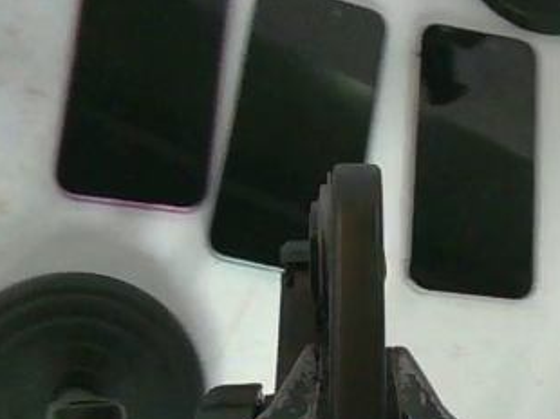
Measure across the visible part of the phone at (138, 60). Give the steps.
Actual size ~ 6.8 cm
Endpoints: (74, 51), (219, 72)
Size in pixels = sqrt((219 - 74)**2 + (72 - 51)**2) = 147 px
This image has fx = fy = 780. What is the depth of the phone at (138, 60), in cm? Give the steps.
Distance from the camera = focal length * actual size / size in pixels = 780 * 6.8 / 147 = 36.1 cm
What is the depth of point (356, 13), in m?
0.406
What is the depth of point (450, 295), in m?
0.395
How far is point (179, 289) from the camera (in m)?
0.360
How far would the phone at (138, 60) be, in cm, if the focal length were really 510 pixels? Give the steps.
Distance from the camera = focal length * actual size / size in pixels = 510 * 6.8 / 147 = 23.6 cm
